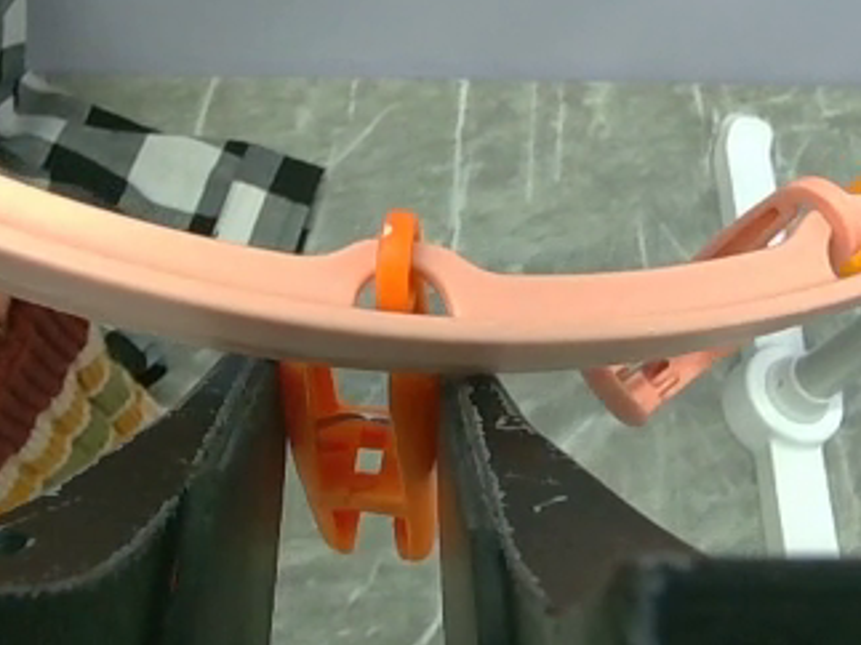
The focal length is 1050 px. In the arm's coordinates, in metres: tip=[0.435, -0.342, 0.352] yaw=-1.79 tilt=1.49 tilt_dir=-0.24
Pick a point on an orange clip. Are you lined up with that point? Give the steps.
Orange clip: pixel (334, 430)
Spot straight below the gripper: (368, 359)
Error right in the picture ≈ -0.006 m
Error up in the picture ≈ -0.015 m
Picture right, in the arm's axes = (cos(yaw), sin(yaw)) = (cos(-1.79), sin(-1.79)) = (-0.217, -0.976)
Picture up, in the arm's axes = (-sin(yaw), cos(yaw)) = (0.976, -0.217)
Move = error right × picture right + error up × picture up = -0.006 × (-0.217, -0.976) + (-0.015) × (0.976, -0.217) = (-0.013, 0.009) m
New position = tip + move = (0.435, -0.342) + (-0.013, 0.009) = (0.422, -0.333) m
Length of the move = √((-0.013)² + 0.009²) = 0.016 m
Lined up (within 0.02 m)? 0.016 < 0.02, so yes
